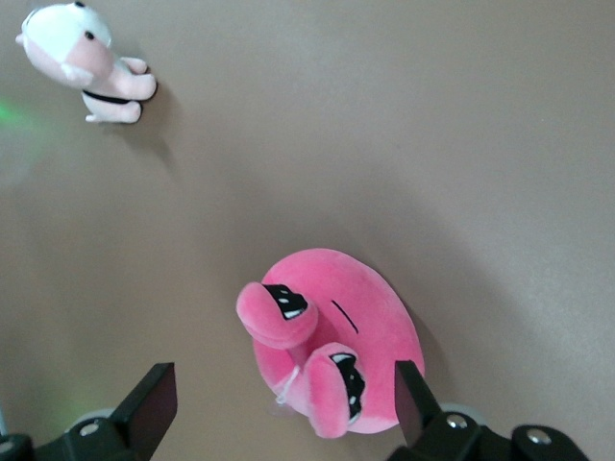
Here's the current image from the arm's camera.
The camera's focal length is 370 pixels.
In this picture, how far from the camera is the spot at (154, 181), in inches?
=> About 23.8 in.
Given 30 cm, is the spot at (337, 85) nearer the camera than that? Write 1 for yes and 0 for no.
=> 0
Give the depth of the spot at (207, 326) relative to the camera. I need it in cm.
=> About 52.6 cm.
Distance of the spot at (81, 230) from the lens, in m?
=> About 0.673 m.
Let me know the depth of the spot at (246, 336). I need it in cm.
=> About 49.6 cm.
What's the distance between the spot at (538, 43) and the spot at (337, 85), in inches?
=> About 8.8 in.
